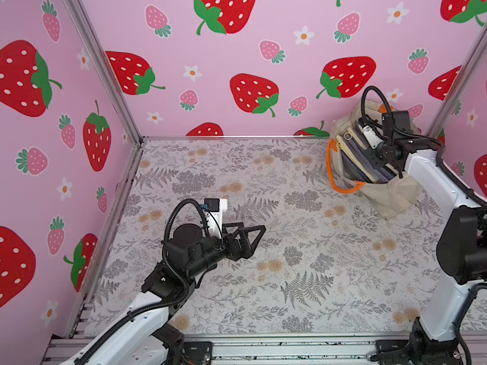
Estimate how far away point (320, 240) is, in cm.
96.2
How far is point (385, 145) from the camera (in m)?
0.790
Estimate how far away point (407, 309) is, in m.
0.833
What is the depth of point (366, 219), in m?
1.012
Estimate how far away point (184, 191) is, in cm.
108.1
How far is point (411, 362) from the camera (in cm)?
73.4
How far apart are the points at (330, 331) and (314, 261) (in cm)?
18.9
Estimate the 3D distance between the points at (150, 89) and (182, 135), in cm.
23.8
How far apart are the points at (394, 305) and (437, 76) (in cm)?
77.2
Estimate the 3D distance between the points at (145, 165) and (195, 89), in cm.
34.2
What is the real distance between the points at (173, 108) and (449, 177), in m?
0.946
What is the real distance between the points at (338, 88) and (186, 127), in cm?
60.3
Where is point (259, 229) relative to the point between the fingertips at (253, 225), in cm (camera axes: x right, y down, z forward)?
1.8, -0.2, -5.1
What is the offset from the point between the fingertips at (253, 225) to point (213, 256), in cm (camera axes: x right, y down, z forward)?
-8.2, 4.9, -9.8
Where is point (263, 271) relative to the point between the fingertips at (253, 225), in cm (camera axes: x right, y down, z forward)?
2.5, 15.7, 12.6
